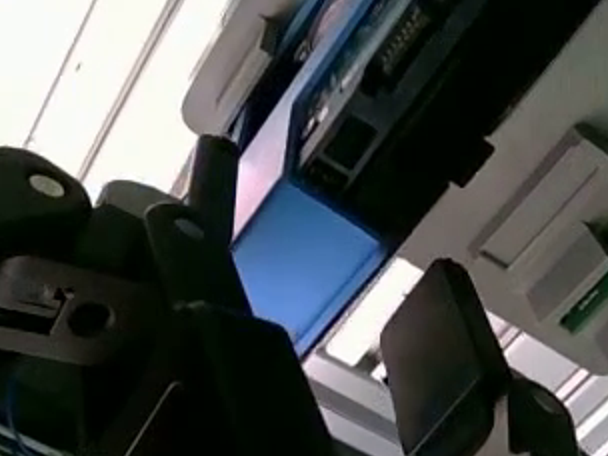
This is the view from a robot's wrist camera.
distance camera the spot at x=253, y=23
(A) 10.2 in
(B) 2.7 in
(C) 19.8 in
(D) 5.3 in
A

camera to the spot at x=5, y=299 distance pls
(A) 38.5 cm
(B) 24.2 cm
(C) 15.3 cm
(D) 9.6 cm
D

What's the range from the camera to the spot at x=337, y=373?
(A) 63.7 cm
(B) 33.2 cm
B

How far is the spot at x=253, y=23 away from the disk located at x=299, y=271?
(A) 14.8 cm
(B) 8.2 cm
A

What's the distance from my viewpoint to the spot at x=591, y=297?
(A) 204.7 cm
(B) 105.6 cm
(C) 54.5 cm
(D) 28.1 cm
D

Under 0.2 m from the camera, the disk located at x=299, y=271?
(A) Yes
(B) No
A

